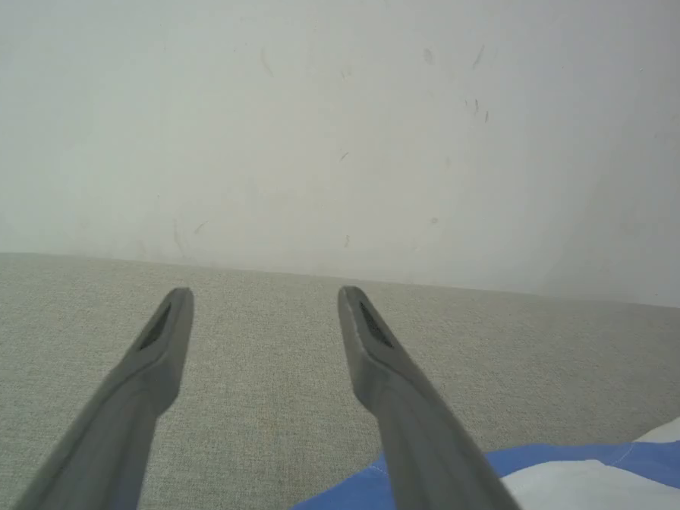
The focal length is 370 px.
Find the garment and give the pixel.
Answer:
(593, 489)

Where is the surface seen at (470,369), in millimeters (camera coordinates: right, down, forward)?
(103, 93, 321)

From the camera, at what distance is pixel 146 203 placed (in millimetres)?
510

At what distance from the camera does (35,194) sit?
478 mm

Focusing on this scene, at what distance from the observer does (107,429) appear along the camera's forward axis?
2.26 inches

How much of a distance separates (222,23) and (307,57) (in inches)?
4.31

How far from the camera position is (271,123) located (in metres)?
0.483

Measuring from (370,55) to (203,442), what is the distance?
45.1cm

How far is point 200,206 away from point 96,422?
50.5 cm

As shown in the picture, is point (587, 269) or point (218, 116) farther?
point (587, 269)

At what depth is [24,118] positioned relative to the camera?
427 mm

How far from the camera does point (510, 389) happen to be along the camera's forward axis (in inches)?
12.13

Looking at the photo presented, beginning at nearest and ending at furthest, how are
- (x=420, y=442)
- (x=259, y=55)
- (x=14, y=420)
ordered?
1. (x=420, y=442)
2. (x=14, y=420)
3. (x=259, y=55)

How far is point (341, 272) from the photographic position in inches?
23.94

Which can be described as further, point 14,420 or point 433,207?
point 433,207

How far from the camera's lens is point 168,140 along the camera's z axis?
473mm

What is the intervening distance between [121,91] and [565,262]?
71.3 centimetres

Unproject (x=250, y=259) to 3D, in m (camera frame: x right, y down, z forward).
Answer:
(-0.143, 0.008, 0.577)
